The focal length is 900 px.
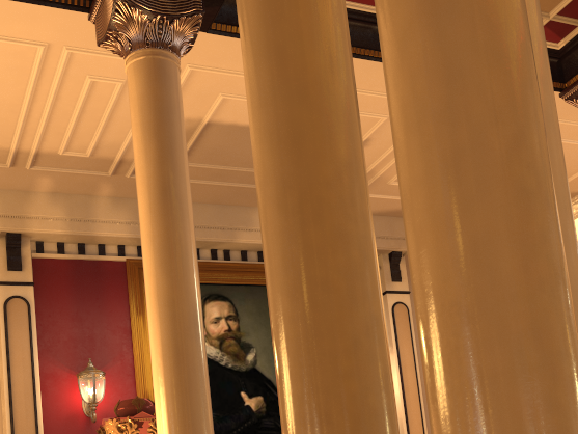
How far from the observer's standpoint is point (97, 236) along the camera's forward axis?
10.9 metres

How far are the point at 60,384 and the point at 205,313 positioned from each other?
76.5 inches

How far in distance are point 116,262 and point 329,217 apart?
8679 mm

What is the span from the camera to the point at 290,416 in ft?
8.47

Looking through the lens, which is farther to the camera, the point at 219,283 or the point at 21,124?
the point at 219,283

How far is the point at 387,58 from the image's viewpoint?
2.19m

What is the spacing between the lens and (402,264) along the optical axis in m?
12.6

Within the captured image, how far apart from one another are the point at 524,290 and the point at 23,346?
358 inches

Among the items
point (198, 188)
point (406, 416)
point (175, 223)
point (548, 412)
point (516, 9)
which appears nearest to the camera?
point (548, 412)

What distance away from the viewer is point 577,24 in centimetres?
815

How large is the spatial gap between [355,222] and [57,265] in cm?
857

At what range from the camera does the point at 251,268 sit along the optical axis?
1170cm

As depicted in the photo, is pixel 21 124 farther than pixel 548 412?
Yes

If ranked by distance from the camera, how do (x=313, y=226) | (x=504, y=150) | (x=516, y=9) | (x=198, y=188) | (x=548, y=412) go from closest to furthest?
1. (x=548, y=412)
2. (x=504, y=150)
3. (x=516, y=9)
4. (x=313, y=226)
5. (x=198, y=188)

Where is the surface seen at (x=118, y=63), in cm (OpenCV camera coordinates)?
(-146, -126, 841)

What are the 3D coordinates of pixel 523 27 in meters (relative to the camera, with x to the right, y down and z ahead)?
(0.52, -0.42, 2.12)

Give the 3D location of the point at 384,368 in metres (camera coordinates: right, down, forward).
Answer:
(0.28, 0.44, 2.62)

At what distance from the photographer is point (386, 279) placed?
40.6 feet

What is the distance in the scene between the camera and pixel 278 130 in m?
2.84

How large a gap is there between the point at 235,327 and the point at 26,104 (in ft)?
12.5

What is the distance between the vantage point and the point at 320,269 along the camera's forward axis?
266 centimetres

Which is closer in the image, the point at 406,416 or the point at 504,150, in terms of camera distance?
the point at 504,150

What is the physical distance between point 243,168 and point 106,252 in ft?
6.51
